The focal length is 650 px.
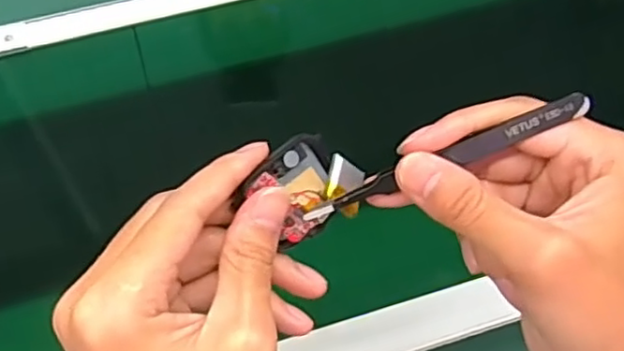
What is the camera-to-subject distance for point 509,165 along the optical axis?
271 mm

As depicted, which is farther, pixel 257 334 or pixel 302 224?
pixel 302 224

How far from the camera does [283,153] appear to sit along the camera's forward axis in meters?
0.273

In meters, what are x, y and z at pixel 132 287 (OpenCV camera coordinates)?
(-0.060, 0.038, 0.220)

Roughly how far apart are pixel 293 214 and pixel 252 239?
0.024 metres

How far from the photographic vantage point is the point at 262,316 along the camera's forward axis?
0.783 feet

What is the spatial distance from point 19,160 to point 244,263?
610 mm

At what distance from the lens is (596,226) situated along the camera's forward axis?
246 mm

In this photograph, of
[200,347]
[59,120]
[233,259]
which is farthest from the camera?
[59,120]

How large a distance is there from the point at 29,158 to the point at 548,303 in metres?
0.694

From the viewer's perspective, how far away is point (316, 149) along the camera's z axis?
283 millimetres

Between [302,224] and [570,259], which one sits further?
[302,224]

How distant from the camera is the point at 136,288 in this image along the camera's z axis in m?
0.221

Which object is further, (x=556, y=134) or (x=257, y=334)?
(x=556, y=134)

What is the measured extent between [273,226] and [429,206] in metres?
0.062

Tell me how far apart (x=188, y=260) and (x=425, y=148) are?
0.106m

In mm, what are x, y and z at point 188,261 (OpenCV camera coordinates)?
(-50, 35, 267)

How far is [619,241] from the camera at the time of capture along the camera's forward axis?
0.247m

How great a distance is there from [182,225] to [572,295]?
143 mm

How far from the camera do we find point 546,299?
237 millimetres

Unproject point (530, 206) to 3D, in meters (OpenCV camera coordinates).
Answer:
(0.094, 0.013, 0.281)

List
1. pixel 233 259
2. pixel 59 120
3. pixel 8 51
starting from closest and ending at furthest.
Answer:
pixel 233 259, pixel 8 51, pixel 59 120

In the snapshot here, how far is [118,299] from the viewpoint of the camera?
0.217 metres
